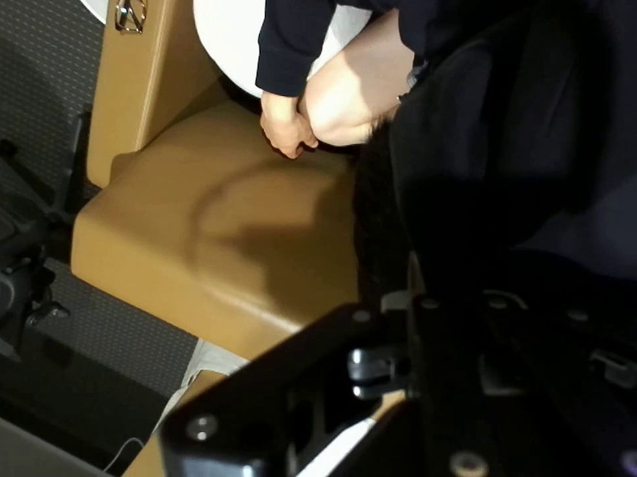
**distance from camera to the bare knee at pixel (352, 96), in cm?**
76.8 cm

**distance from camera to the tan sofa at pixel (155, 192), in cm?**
80.7 cm

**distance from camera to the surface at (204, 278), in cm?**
75.2 cm

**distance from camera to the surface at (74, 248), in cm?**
79.8 cm

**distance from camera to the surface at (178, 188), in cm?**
81.5 cm

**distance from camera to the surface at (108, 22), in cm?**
77.3 cm

